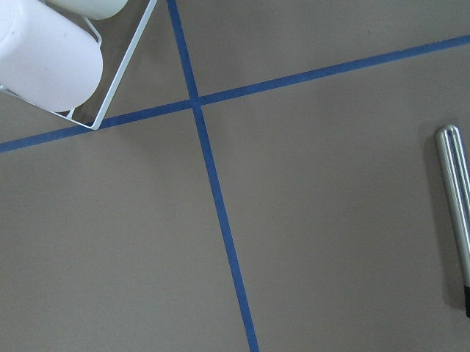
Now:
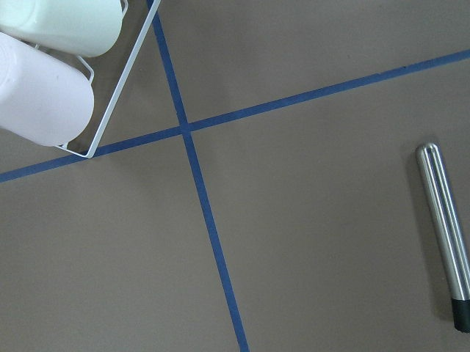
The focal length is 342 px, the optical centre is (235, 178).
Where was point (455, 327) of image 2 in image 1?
[466, 315]
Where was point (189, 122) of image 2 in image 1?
[199, 95]
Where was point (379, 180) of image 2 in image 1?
[395, 162]
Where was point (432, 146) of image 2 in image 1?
[452, 128]
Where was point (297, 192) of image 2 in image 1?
[309, 172]
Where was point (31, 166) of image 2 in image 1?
[34, 136]
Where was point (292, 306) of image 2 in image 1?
[300, 290]
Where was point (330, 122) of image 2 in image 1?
[346, 100]
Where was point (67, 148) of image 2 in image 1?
[72, 118]
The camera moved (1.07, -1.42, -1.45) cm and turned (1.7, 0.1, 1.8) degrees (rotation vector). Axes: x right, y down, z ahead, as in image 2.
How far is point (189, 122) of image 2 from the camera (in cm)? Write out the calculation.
Match in image 1: (199, 95)
Lens distortion: small
Corrected for the turn = (199, 95) rotated by (-1.7, -0.1, -1.8) degrees = (196, 107)
Shift in y = 107 − 122 = -15 px
Pixels from centre = 107 − 178 = -71 px
Depth = (focal length × move down − pixels from centre × move ahead) / shift = (342 × (-1.42) − (-71) × (-1.45)) / (-15) = (-485.64 − 102.95) / (-15) = -588.59 / (-15) = 39.2 cm
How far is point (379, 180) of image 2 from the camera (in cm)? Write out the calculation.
Match in image 1: (395, 162)
Lens distortion: small
Corrected for the turn = (395, 162) rotated by (-1.7, -0.1, -1.8) degrees = (394, 167)
Shift in x = 394 − 379 = 15 px
Pixels from centre = 394 − 235 = 159 px
Depth = (focal length × move right − pixels from centre × move ahead) / shift = (342 × 1.07 − 159 × (-1.45)) / 15 = (365.94 − (-230.55)) / 15 = 596.49 / 15 = 39.8 cm
